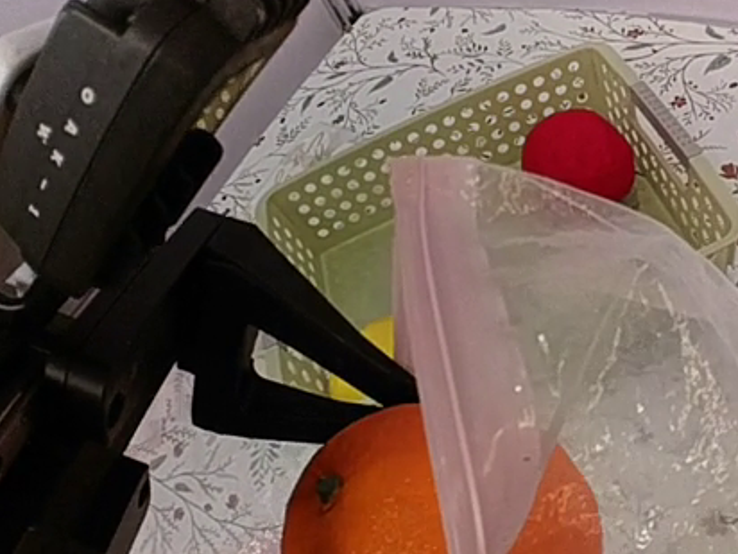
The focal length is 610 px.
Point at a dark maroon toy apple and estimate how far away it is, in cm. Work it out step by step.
Position in the image: (575, 149)
Endpoints: (531, 131), (632, 166)
Apparent span = sqrt((632 - 531)^2 + (166 - 131)^2) = 107 px
Actual span: about 7.3 cm
Distance = focal length * actual span / apparent span = 610 * 7.3 / 107 = 41.6 cm
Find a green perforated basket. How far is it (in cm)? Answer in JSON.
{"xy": [330, 217], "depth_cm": 48.9}
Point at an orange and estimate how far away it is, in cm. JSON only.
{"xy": [360, 547], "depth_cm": 10.8}
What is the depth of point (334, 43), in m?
0.78
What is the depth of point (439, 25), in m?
0.66
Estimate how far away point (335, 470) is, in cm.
12.2
